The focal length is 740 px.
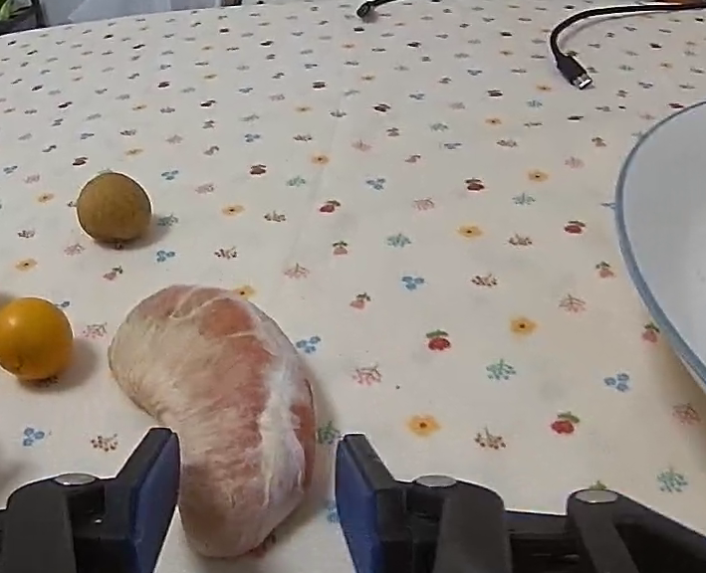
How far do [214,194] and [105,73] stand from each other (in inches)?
7.22

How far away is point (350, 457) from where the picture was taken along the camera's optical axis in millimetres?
122

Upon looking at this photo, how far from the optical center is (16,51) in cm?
47.9

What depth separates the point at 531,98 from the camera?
1.116 ft

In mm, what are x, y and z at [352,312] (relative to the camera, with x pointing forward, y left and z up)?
(228, 0, -8)

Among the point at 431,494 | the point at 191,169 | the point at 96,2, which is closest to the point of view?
the point at 431,494

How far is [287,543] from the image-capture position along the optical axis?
165mm

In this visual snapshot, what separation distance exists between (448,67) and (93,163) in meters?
0.188

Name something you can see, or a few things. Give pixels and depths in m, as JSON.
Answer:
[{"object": "pomelo segment", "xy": [224, 410], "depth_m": 0.168}]

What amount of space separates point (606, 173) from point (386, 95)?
0.395ft

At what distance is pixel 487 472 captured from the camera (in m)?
0.178

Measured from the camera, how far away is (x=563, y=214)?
261mm

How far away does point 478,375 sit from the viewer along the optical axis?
0.669 ft

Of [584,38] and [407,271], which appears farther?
[584,38]

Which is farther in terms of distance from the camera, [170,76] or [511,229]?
[170,76]

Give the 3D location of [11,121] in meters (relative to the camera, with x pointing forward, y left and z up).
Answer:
(0.376, 0.188, 0.092)

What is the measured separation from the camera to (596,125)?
1.022 ft

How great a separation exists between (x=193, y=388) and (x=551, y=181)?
0.170 metres
